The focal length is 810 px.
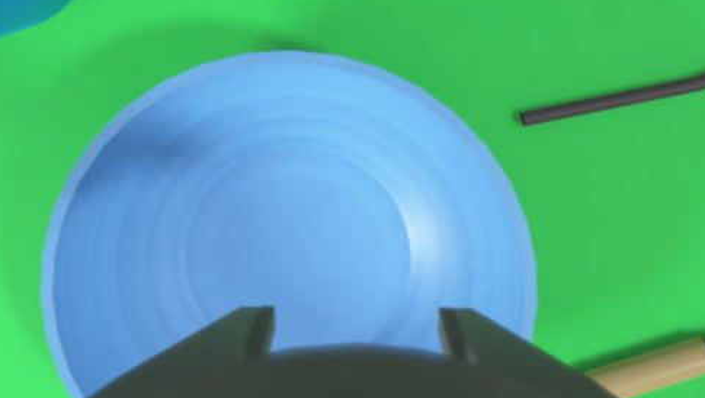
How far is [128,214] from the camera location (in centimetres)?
22.9

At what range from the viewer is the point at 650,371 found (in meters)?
0.249

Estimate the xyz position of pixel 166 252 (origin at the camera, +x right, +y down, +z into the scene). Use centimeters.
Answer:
(-5.5, 1.6, 24.2)

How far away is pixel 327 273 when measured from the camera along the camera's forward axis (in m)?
0.248

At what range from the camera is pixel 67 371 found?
215 millimetres

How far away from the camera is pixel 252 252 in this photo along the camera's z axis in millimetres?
246

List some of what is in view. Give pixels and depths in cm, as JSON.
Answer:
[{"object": "bowl", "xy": [279, 217], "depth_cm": 24.4}]

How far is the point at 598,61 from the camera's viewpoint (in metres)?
0.238

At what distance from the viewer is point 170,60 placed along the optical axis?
0.238 meters

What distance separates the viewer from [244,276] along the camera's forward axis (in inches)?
9.77

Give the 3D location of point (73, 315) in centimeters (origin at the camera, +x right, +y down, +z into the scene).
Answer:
(-7.5, 3.1, 21.9)
